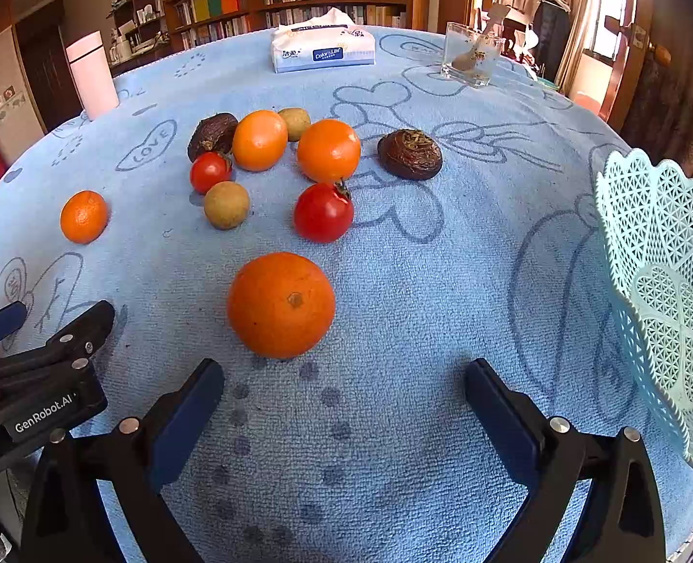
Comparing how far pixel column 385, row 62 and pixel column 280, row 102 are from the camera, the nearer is pixel column 280, row 102.
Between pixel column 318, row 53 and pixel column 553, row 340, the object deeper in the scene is pixel column 318, row 53.
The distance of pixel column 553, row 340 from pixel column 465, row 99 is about 251 mm.
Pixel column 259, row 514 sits 74 mm from the camera.
